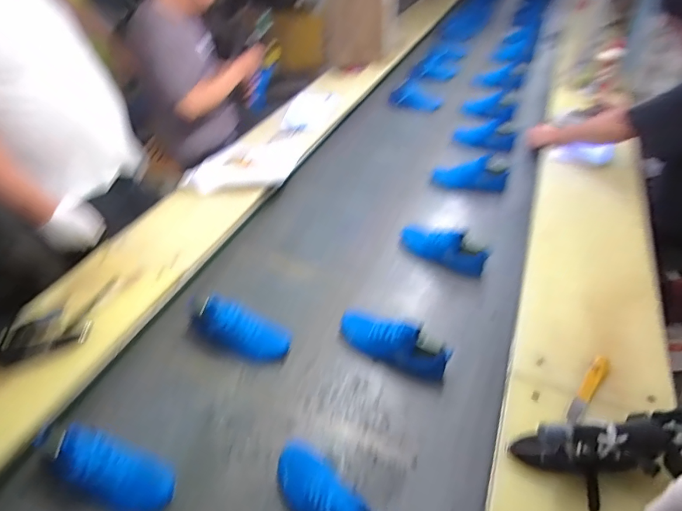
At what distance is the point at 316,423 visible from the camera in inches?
31.36

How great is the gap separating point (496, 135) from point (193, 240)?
115.9cm

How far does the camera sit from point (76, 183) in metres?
1.080

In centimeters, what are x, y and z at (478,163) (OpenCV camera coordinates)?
(43.7, -29.4, 137.5)

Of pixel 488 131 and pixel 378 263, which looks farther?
pixel 488 131

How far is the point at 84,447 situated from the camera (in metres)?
0.701

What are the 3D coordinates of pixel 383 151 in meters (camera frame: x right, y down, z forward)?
(0.179, -0.445, 1.831)

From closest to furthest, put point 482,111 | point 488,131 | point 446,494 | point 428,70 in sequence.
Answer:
point 446,494 → point 488,131 → point 482,111 → point 428,70

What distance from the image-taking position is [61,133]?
1086 mm

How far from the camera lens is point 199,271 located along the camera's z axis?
3.503 ft

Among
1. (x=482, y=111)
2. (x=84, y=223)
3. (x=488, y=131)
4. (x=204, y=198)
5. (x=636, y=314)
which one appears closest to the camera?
(x=636, y=314)

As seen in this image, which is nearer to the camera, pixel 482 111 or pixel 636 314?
pixel 636 314

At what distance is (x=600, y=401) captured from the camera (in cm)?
79.5

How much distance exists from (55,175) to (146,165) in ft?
1.562

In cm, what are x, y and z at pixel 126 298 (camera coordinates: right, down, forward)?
(-51.9, 10.4, 100.8)

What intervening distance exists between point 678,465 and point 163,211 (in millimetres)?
1269

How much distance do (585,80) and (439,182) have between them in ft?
3.639

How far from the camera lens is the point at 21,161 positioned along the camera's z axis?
0.973 metres

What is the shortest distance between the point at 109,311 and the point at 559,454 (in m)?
0.956

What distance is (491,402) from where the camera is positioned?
0.842m

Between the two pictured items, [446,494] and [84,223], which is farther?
[84,223]

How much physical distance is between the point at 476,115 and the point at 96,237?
160.6cm

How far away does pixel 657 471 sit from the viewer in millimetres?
651
